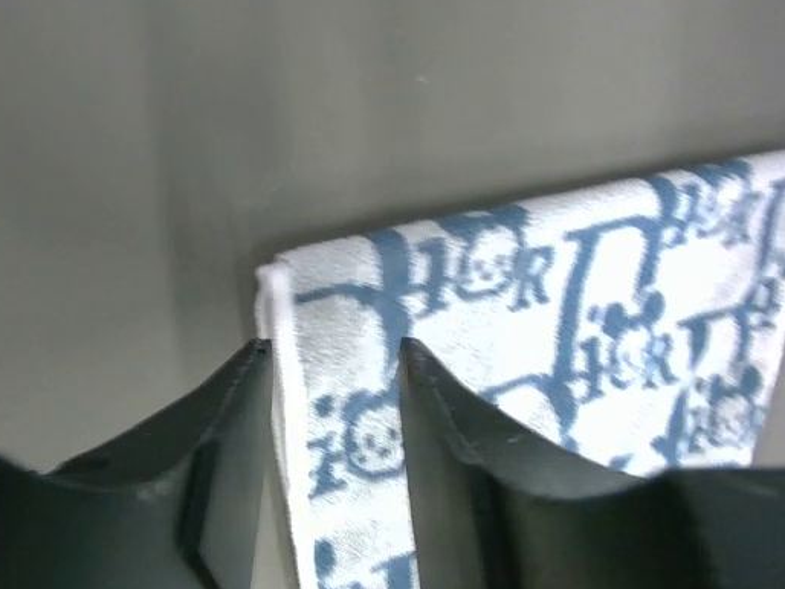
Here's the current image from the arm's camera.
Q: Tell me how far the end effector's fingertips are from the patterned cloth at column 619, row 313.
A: Looks like 14.4 cm.
